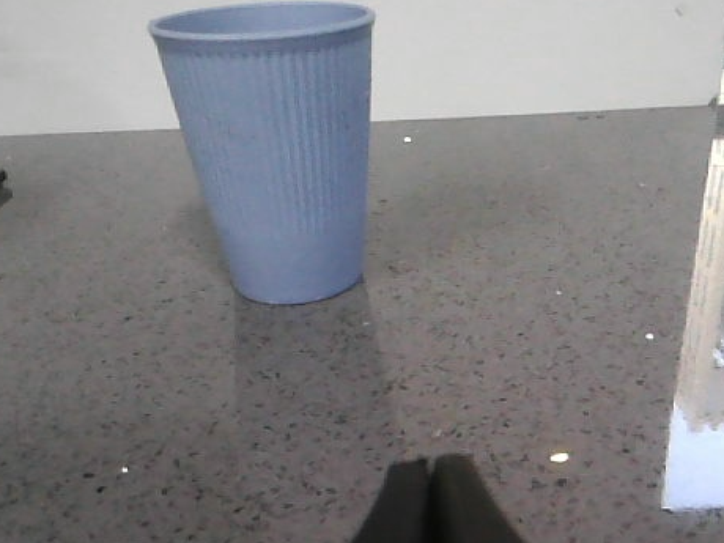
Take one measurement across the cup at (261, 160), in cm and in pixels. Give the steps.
True size ≈ 12.8 cm
Edges: (261, 3), (261, 302)
Apparent size = 302 - 3 = 299 px
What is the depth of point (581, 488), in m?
0.22
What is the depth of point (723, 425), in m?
0.24
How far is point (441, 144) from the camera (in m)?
0.51
